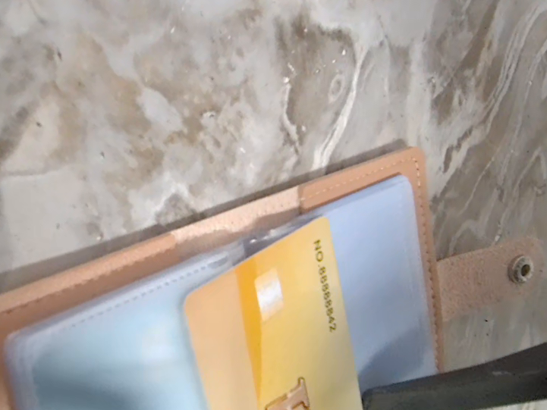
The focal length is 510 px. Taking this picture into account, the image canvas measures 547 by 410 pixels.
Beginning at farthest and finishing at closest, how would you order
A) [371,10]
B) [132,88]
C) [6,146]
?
[371,10] > [132,88] > [6,146]

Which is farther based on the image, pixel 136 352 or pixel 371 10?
pixel 371 10

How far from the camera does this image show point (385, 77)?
18.2 cm

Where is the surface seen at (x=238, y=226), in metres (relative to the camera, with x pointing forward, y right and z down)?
(0.134, -0.010, 0.006)

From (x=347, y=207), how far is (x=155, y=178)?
6.6 centimetres

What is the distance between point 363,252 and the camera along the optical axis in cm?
16.7

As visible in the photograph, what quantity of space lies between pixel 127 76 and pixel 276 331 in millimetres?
69

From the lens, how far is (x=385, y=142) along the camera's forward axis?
0.601ft

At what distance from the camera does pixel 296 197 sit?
0.495ft

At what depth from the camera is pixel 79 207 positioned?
0.102m

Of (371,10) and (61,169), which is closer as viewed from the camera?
(61,169)

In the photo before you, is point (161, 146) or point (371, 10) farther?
point (371, 10)

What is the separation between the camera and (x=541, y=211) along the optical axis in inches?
10.73

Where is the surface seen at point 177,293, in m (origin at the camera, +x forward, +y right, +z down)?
(0.112, -0.022, 0.019)

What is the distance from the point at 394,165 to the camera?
7.30 inches

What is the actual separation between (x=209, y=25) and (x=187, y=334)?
7.0cm

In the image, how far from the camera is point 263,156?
142 mm

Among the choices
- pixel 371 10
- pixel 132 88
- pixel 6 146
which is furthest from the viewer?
pixel 371 10

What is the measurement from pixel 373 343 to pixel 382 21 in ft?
0.310

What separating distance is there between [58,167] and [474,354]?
0.622ft

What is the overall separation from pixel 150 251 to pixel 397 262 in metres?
0.093

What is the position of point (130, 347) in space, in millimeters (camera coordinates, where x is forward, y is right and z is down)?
(102, -30, 28)

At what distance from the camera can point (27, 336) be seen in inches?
3.47
